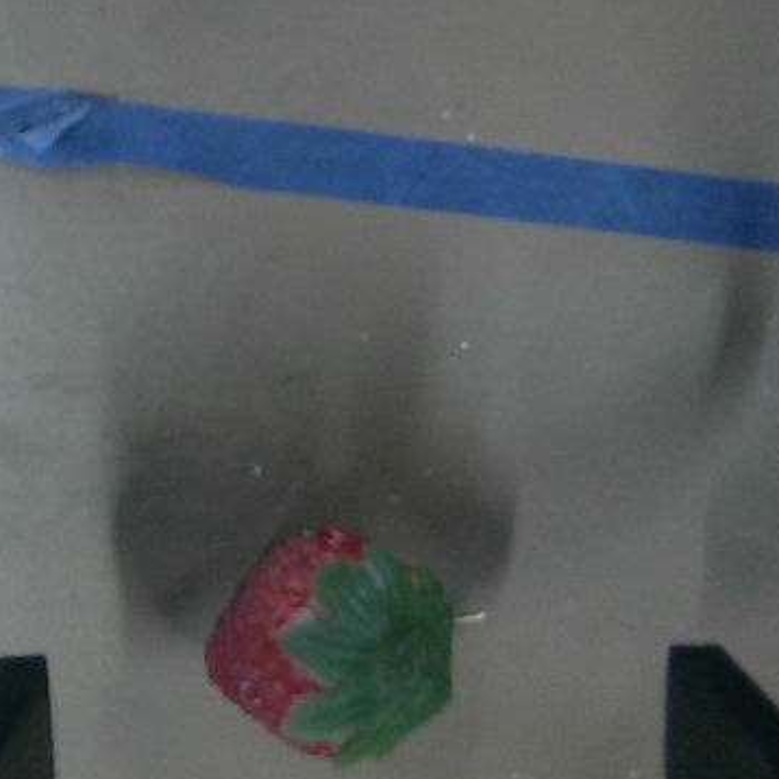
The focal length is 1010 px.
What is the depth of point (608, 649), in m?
0.17
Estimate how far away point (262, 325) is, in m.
0.15
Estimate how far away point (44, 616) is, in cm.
16.2
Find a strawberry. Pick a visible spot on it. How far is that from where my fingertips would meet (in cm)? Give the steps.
Where the fingertips would meet: at (352, 673), depth: about 16.0 cm
Strawberry: at (327, 649), depth: about 13.5 cm
Ahead = object depth - fingertip depth = 13.5 - 16.0 = -2.5 cm
Right of the fingertips: about -0.5 cm
Down from the fingertips: about -1.3 cm
Distance = sqrt(ahead^2 + right^2 + down^2) = sqrt((-2.5)^2 + (-0.5)^2 + (-1.3)^2) = 2.9 cm
